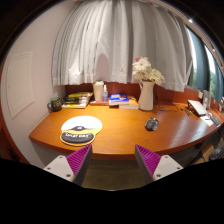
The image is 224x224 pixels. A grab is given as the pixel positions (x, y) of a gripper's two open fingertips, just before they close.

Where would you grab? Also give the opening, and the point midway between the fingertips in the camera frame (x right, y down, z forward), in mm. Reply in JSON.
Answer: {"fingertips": [[144, 124], [159, 126]], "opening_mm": 89, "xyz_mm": [218, 77, 443]}

